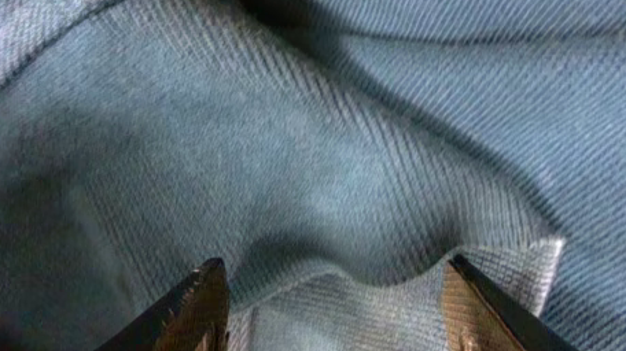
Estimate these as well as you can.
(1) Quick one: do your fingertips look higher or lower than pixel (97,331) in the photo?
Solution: Higher
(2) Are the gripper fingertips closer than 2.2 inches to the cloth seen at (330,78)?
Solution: Yes
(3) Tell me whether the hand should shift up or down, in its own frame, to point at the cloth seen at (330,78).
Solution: Up
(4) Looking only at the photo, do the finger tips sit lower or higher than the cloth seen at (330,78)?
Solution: Lower
